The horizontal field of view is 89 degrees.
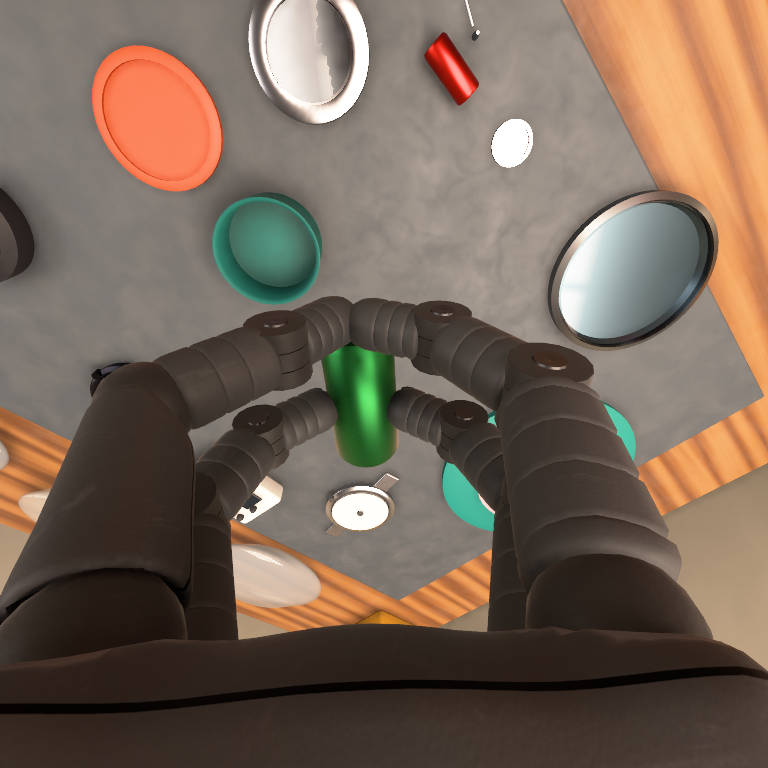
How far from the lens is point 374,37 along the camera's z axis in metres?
0.361

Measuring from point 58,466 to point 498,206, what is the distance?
2.619 ft

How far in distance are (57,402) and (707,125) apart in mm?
907

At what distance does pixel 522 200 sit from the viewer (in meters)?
0.446

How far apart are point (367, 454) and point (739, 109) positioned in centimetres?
58.1

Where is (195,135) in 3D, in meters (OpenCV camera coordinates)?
(-0.191, -0.252, 0.391)

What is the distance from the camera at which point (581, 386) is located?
74 millimetres

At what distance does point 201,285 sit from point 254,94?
216 mm

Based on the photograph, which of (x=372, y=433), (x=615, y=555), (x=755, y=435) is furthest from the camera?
(x=755, y=435)

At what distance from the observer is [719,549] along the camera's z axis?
5.835 feet

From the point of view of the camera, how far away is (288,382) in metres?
0.101

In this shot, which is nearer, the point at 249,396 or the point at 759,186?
the point at 249,396

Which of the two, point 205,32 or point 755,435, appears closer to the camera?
point 205,32

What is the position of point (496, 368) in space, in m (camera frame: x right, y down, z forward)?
(0.025, -0.003, 0.086)

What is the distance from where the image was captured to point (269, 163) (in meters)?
0.413

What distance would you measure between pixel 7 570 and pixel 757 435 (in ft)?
8.026

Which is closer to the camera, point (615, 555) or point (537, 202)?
point (615, 555)

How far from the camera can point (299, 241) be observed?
1.493 feet

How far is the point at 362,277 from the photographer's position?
487 millimetres

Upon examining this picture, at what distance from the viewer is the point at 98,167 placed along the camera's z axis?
0.408 meters

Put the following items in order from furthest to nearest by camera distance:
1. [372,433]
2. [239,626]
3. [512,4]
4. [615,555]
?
[239,626] → [512,4] → [372,433] → [615,555]

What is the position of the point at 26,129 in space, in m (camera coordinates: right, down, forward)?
(-0.359, -0.255, 0.387)

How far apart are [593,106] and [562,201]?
0.297 feet
